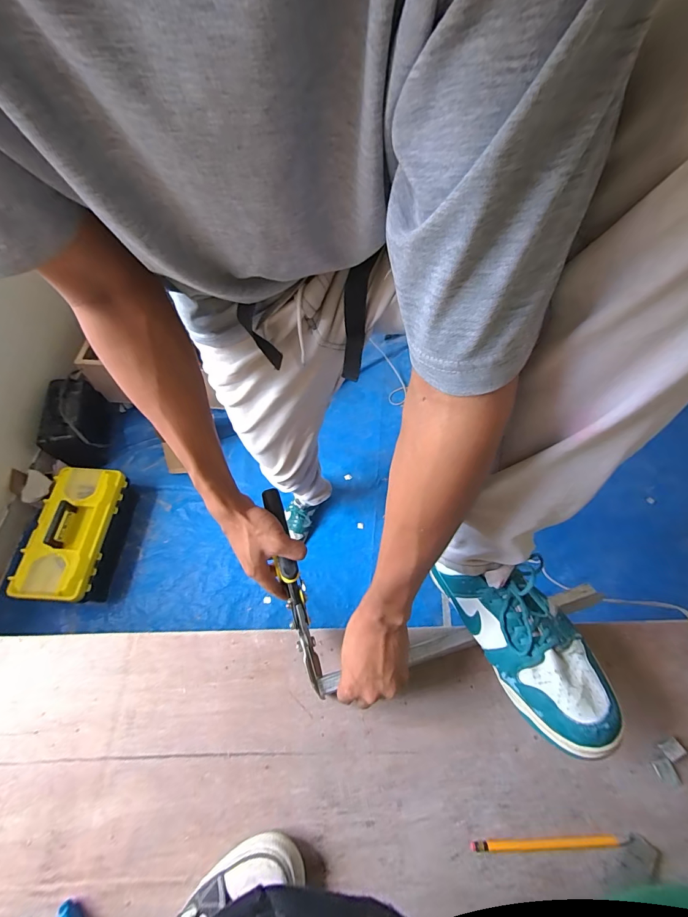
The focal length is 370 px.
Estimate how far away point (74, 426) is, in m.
1.281
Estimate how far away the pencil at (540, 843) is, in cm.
41.0
